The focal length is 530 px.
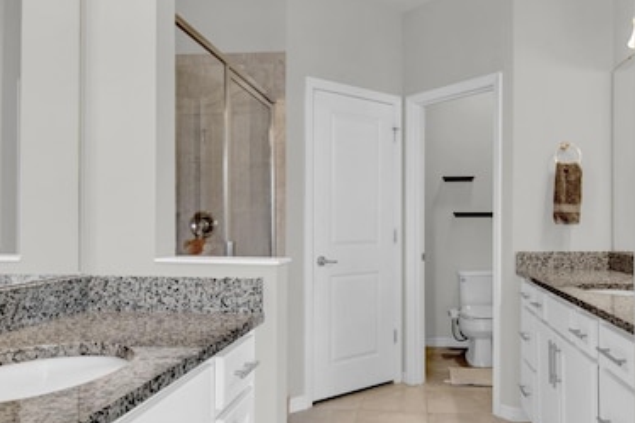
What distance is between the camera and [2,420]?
2.74 feet

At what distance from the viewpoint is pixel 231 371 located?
1.43 meters

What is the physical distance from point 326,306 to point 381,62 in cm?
182

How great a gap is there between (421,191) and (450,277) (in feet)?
4.50

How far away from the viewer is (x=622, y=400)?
161 centimetres

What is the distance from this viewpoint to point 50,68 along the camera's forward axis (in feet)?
5.46

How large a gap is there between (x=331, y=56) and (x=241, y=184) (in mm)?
1082

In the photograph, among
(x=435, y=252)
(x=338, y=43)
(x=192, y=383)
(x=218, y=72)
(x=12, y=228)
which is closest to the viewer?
(x=192, y=383)

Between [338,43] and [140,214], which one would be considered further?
[338,43]

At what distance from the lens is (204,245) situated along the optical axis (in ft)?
10.5

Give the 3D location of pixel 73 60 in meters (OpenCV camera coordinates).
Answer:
(-0.74, -0.46, 1.74)

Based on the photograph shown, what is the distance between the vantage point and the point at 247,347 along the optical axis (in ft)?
5.16

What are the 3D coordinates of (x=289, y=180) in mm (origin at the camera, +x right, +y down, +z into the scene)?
(-166, -195, 3464)

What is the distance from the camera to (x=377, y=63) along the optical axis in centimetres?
389

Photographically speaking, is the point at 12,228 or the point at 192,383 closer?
the point at 192,383

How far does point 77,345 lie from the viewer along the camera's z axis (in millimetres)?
1307

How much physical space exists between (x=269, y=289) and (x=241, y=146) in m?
1.82

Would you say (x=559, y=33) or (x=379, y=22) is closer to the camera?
(x=559, y=33)

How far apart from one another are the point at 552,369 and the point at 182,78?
2495 millimetres

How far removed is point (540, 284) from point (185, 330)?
75.1 inches

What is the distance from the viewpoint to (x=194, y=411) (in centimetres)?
122

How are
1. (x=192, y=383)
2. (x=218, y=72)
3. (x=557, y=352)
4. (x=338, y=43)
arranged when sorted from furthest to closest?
(x=338, y=43) > (x=218, y=72) > (x=557, y=352) > (x=192, y=383)

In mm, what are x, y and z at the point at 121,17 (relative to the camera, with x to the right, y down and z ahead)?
(-613, -614, 1781)
